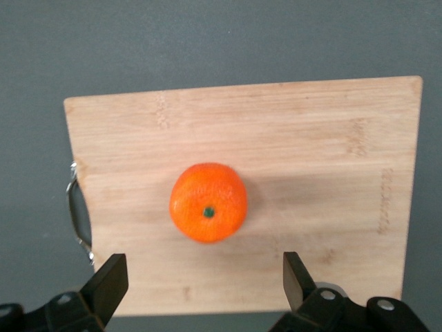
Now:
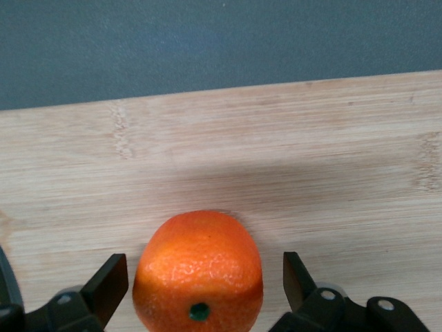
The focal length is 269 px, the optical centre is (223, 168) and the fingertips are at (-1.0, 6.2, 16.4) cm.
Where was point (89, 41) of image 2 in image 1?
[141, 53]
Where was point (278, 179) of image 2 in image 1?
[260, 145]
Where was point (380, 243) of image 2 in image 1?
[326, 190]
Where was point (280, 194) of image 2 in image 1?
[261, 155]
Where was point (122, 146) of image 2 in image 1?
[161, 120]
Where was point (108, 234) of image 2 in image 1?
[149, 178]
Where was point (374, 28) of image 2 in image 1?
[325, 50]
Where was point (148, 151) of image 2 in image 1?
[177, 124]
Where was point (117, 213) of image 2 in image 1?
[155, 164]
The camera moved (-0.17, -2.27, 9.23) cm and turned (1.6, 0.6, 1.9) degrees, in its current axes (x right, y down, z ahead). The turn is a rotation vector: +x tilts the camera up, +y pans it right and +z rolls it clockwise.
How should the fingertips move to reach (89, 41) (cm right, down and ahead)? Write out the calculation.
Same point in image 1: (141, 53)
Lens distortion: small
Without the rotation = (141, 53) rotated by (-1.6, -0.6, -1.9) degrees = (135, 64)
Parallax in x = 135 − 89 = 46 px
Pixels from centre = 135 − 223 = -88 px
Depth = (focal length × move right − pixels from centre × move ahead) ÷ parallax = (269 × (-0.17) − (-88) × 9.23) ÷ 46 = (-45.73 − (-812.24)) ÷ 46 = 766.51 ÷ 46 = 16.7 cm
Right of the camera = (x − centre x) × depth ÷ focal length = (89 − 223) × 16.7 ÷ 269 = -8.3 cm
Down from the camera = (y − centre y) × depth ÷ focal length = (41 − 168) × 16.7 ÷ 269 = -7.9 cm
Offset = (right, down, depth) − fingertips = (-8.3, -7.9, 16.7) − (-1.0, 6.2, 16.4) = (-7.3, -14.1, 0.3) cm
Is that point where the fingertips would close? no
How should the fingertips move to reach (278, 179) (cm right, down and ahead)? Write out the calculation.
Same point in image 1: (260, 145)
Lens distortion: small
Without the rotation = (260, 145) rotated by (-1.6, -0.6, -1.9) degrees = (256, 151)
Parallax in y = 151 − 179 = -28 px
Pixels from centre = 151 − 168 = -17 px
Depth = (focal length × move down − pixels from centre × move ahead) ÷ parallax = (269 × (-2.27) − (-17) × 9.23) ÷ (-28) = (-610.63 − (-156.91)) ÷ (-28) = -453.72 ÷ (-28) = 16.2 cm
Right of the camera = (x − centre x) × depth ÷ focal length = (278 − 223) × 16.2 ÷ 269 = 3.3 cm
Down from the camera = (y − centre y) × depth ÷ focal length = (179 − 168) × 16.2 ÷ 269 = 0.7 cm
Offset = (right, down, depth) − fingertips = (3.3, 0.7, 16.2) − (-1.0, 6.2, 16.4) = (4.3, -5.5, -0.2) cm
Is that point where the fingertips would close? no
